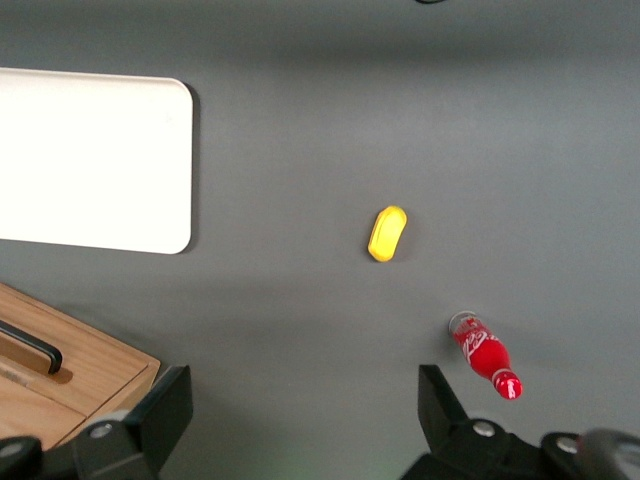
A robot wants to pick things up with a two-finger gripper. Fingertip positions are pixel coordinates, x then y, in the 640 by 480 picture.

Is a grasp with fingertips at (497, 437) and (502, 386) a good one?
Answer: No

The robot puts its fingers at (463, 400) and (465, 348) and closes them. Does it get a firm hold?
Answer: No

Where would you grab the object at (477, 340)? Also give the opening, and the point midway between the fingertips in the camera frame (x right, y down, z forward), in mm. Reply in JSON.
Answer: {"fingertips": [[481, 383], [515, 360]], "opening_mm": 49, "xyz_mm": [208, 158, 458]}

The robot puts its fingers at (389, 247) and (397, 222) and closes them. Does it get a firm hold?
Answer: No

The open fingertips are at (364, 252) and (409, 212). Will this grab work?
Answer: Yes

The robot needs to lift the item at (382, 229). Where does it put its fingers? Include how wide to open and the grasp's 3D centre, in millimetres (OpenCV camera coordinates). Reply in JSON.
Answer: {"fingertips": [[366, 224], [402, 238]], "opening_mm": 58, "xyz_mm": [89, -13, 577]}

